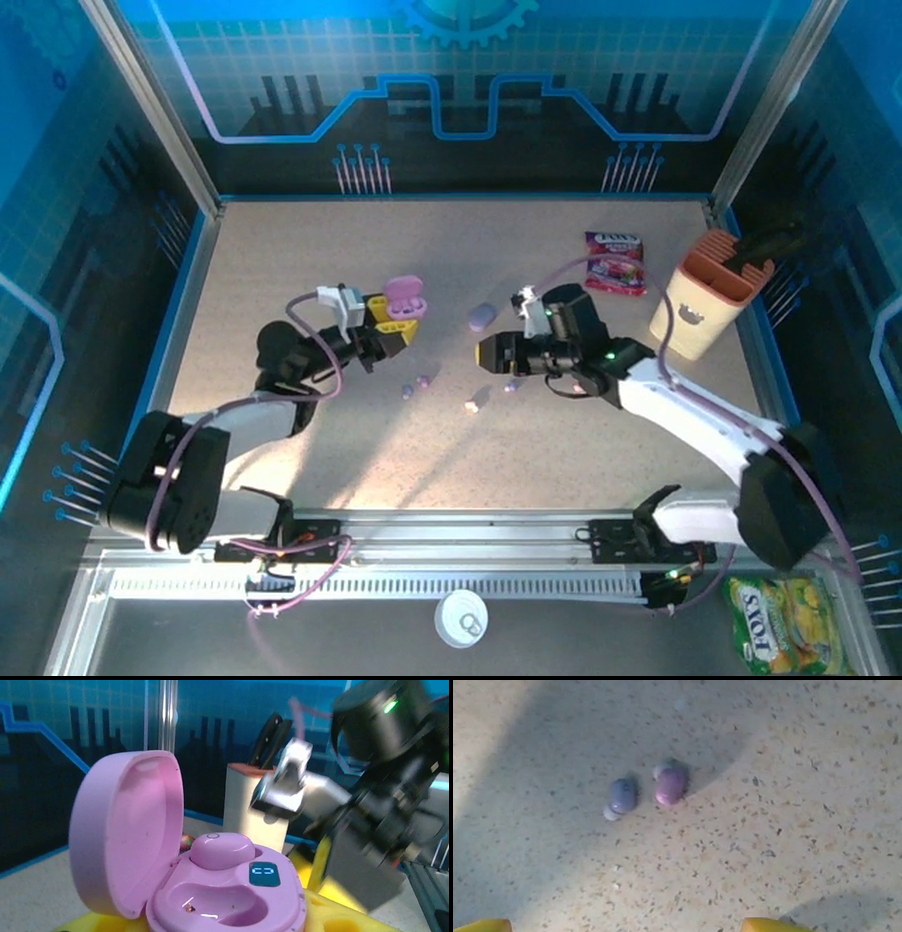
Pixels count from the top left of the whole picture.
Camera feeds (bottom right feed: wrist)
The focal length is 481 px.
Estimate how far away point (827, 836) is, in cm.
22.6
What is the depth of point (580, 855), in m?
0.322
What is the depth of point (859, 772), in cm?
22.4
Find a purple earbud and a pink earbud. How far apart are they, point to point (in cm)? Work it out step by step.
Purple earbud: pixel (623, 795), depth: about 29.5 cm
Pink earbud: pixel (670, 784), depth: about 27.5 cm
Offset in the image plane: about 2.7 cm
Depth offset = 29.5 - 27.5 = 2.0 cm
Straight-line distance = sqrt(offset in the image plane^2 + depth offset^2) = sqrt(2.7^2 + 2.0^2) = 3.4 cm
